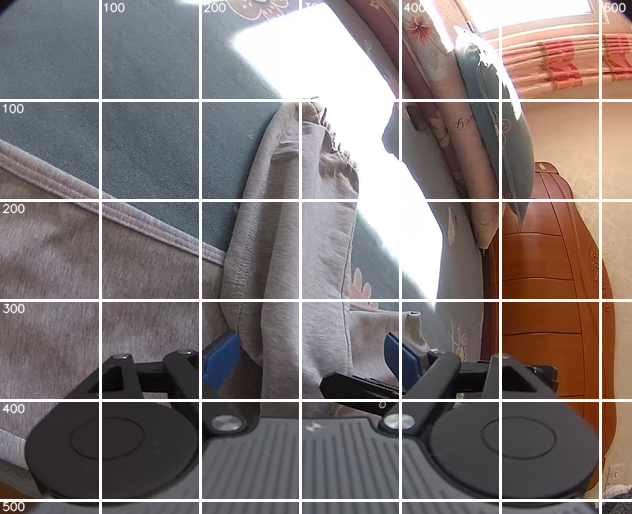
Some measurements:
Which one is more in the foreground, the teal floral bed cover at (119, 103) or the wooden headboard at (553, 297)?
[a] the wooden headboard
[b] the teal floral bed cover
[b]
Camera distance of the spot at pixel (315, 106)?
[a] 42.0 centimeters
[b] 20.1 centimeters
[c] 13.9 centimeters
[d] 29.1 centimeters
[d]
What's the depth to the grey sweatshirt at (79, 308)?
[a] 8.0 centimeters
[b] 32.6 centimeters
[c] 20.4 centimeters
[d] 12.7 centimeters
[d]
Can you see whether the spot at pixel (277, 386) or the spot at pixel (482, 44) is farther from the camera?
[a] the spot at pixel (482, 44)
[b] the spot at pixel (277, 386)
[a]
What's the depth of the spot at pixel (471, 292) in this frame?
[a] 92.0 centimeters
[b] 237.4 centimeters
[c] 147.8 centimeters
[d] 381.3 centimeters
[a]
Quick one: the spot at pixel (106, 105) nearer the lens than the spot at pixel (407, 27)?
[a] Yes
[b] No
[a]
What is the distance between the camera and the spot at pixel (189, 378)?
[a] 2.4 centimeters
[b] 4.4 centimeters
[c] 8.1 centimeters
[c]
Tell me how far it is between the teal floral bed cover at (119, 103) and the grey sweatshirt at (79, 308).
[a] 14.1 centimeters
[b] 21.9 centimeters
[a]
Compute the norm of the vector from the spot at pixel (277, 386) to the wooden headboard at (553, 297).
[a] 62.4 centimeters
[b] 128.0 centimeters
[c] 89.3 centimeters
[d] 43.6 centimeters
[b]
